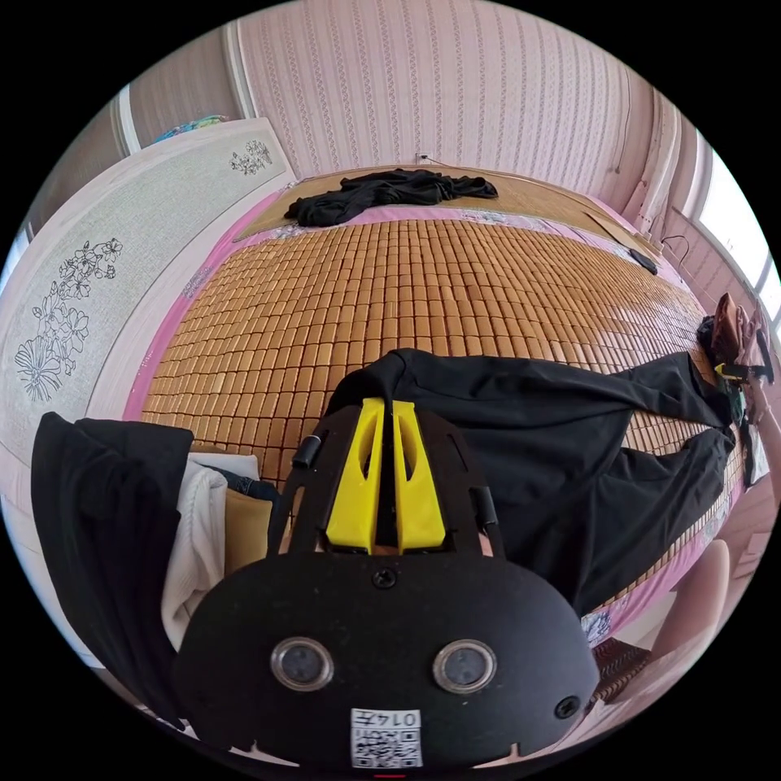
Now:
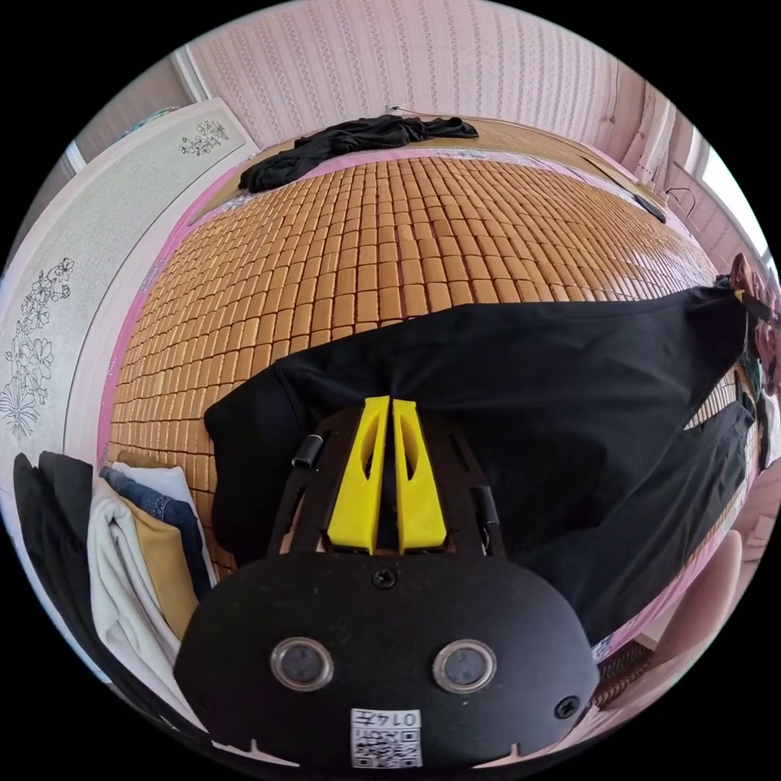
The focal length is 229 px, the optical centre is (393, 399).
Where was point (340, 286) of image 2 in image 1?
[402, 331]
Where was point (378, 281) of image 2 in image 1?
[430, 331]
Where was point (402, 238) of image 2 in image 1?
[445, 298]
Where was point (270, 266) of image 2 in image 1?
[337, 302]
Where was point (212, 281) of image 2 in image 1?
[276, 303]
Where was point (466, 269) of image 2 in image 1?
[492, 328]
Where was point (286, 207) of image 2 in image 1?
[342, 249]
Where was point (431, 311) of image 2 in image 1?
[469, 357]
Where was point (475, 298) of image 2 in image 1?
[499, 352]
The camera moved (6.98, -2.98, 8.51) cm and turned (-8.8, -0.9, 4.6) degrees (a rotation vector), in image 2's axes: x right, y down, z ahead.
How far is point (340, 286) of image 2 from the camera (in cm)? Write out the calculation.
Match in image 1: (402, 331)
Lens distortion: too large to triangulate
Depth: about 24.3 cm
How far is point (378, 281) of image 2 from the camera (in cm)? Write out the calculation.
Match in image 1: (430, 331)
Lens distortion: too large to triangulate
Depth: about 24.0 cm
